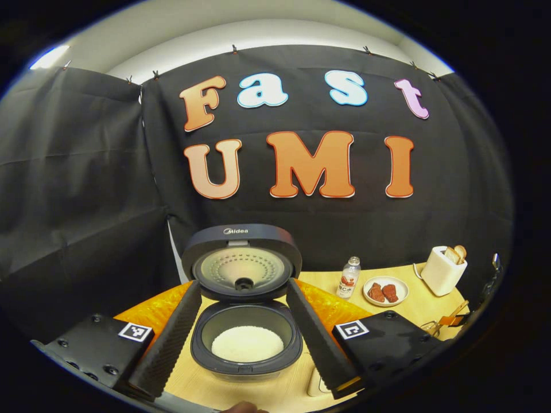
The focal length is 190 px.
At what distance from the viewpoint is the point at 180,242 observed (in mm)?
1094

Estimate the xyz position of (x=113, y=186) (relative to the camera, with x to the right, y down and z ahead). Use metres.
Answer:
(-0.756, -0.114, 0.613)

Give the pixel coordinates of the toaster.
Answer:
(447,269)

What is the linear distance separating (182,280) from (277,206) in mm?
1015

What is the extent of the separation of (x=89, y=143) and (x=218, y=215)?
81.4cm

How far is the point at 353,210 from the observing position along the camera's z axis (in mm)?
761

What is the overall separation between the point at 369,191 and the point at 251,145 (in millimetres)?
582

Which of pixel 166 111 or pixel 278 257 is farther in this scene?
pixel 166 111

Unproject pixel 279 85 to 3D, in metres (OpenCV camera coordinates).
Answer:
(0.054, -0.648, 0.699)

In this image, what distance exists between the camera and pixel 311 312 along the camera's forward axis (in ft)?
0.308

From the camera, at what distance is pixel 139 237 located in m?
0.754

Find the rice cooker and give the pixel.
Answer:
(244, 350)

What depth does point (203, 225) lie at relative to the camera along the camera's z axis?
1054 millimetres

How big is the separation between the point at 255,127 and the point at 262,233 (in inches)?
26.90

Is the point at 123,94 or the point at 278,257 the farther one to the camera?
the point at 123,94

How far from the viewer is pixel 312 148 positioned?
74.2 cm

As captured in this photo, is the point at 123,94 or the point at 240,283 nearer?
the point at 240,283

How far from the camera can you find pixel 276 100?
2.380 feet

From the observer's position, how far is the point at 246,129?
79.4 cm
